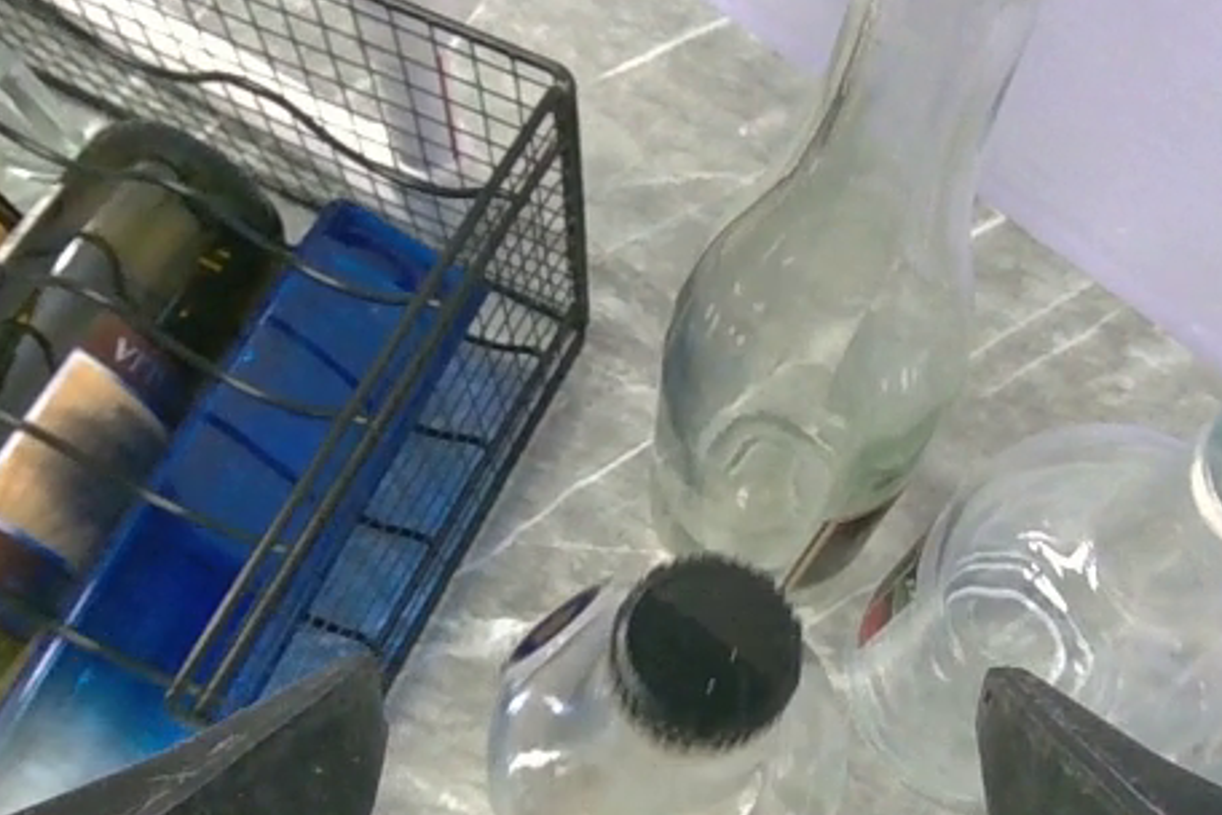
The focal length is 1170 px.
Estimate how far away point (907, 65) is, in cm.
19.1
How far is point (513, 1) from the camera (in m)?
0.504
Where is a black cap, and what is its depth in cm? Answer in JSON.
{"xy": [703, 631], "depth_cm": 17.1}
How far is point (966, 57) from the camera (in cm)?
18.8
